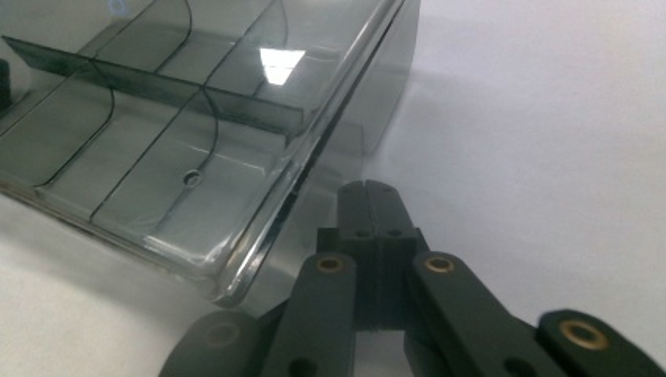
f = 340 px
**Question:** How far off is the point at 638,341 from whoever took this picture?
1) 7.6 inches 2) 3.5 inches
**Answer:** 2)

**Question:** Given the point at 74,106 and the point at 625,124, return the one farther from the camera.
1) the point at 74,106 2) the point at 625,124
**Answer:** 1)

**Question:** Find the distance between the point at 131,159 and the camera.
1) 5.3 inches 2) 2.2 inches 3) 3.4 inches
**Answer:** 1)

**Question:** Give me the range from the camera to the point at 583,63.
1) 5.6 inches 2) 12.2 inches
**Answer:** 1)

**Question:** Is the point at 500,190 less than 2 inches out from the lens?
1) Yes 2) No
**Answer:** 2)

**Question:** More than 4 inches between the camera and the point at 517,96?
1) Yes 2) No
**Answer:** 1)

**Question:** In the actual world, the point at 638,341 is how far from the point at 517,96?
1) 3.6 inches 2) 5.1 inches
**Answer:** 1)

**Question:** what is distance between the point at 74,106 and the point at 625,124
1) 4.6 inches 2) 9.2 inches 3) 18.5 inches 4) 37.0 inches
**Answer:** 2)

